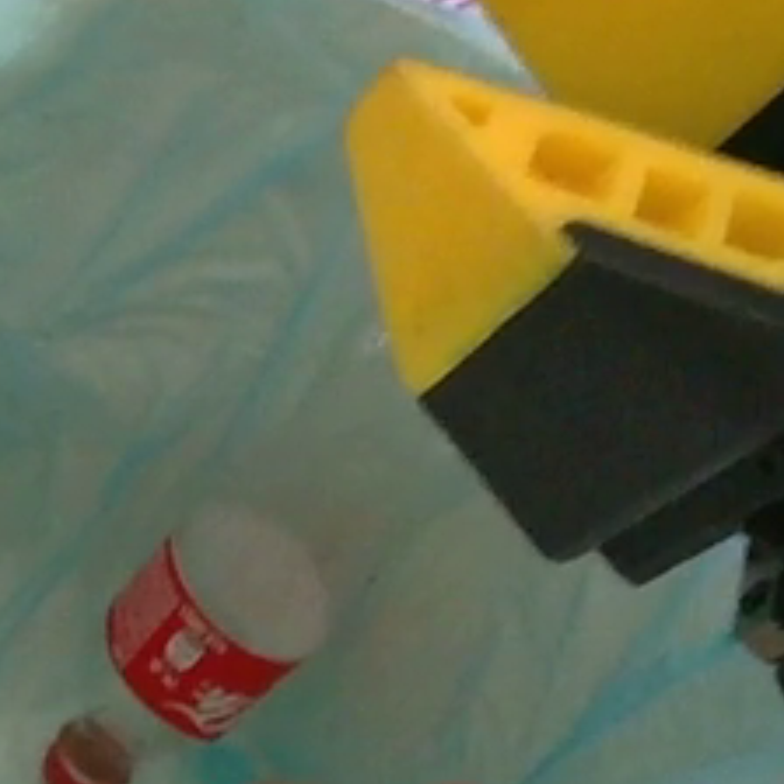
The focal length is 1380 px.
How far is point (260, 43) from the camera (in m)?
0.38
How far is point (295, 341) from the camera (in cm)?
45.6
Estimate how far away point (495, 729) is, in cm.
40.8
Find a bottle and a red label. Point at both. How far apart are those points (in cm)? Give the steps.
Bottle: at (222, 610), depth: about 43.7 cm
Red label: at (190, 677), depth: about 43.9 cm
Difference in the image plane: about 2.4 cm
Depth difference = 43.9 - 43.7 = 0.2 cm
Straight-line distance = sqrt(difference in the image plane^2 + depth difference^2) = sqrt(2.4^2 + 0.2^2) = 2.4 cm
